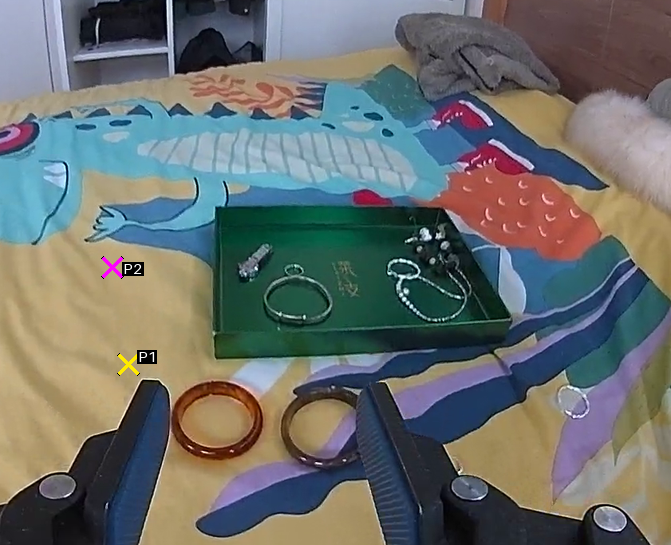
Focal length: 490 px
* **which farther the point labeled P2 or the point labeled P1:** the point labeled P2
